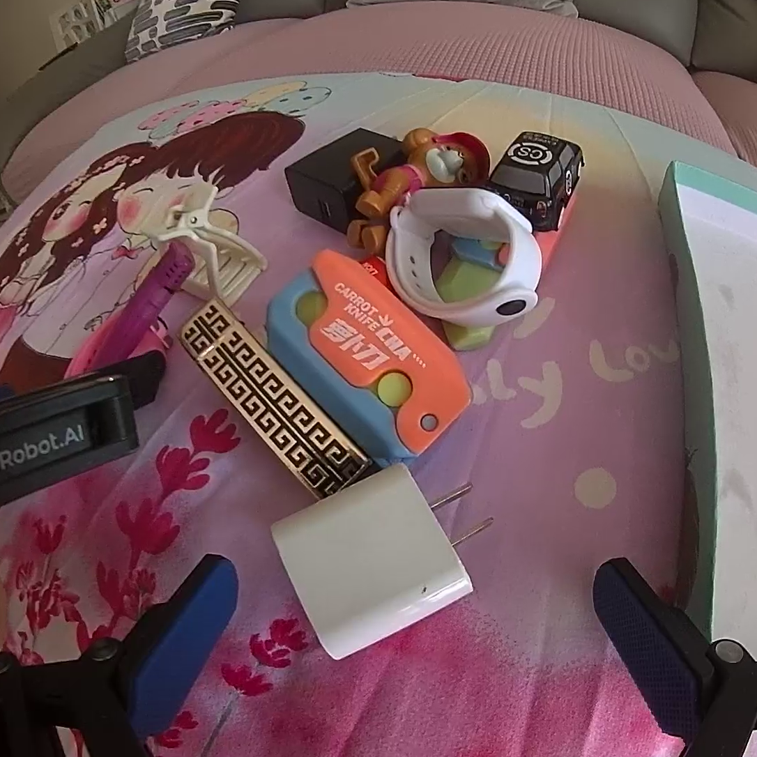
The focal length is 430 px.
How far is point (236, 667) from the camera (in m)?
0.112
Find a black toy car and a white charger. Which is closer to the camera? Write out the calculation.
Black toy car: at (537, 172), depth ≈ 13.2 cm
White charger: at (371, 562), depth ≈ 10.4 cm
Comparison: 10.4 < 13.2
Answer: white charger
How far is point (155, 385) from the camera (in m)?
0.147
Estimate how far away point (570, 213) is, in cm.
18.0
